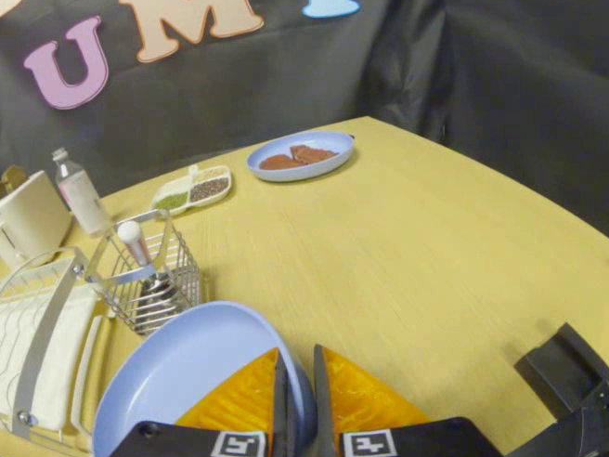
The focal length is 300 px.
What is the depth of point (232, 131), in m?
0.824
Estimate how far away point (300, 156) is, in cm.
55.6
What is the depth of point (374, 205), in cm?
39.2
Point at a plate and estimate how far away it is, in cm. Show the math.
Pixel: (331, 140)
Edges: (250, 169), (352, 143)
Apparent span = sqrt((352 - 250)^2 + (169 - 143)^2) = 105 px
Physical span ≈ 20.3 cm
Depth = focal length * physical span / apparent span = 300 * 20.3 / 105 = 58.0 cm
